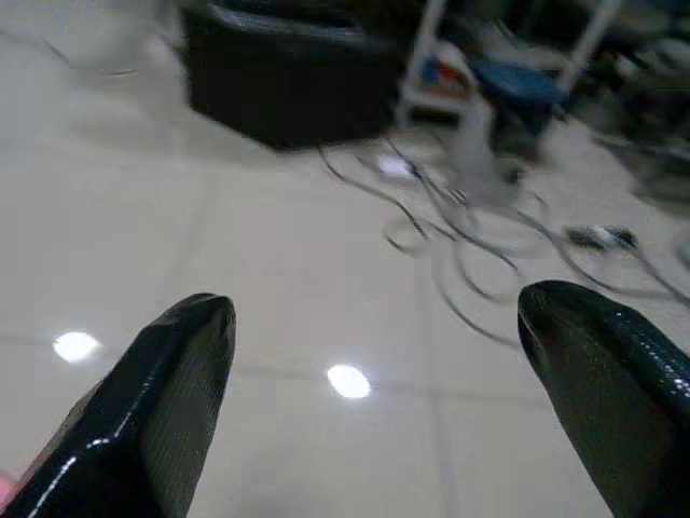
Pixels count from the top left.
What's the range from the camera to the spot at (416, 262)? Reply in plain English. The spot at (416, 262) appears at a camera distance of 1.08 metres.
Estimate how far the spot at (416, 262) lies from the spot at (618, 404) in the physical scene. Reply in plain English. The distance separating the spot at (618, 404) and the spot at (416, 262) is roughly 1.02 metres.
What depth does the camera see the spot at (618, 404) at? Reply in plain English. As far as I can tell, the spot at (618, 404) is 0.07 metres from the camera.
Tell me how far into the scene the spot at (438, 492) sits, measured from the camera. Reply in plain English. Seen from the camera, the spot at (438, 492) lies at a depth of 0.72 metres.
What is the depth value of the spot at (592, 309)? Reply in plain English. From the viewpoint of this photo, the spot at (592, 309) is 0.08 metres away.
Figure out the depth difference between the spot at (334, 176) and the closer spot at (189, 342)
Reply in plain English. Measured from the camera, the spot at (334, 176) sits behind the spot at (189, 342) by 1.21 metres.
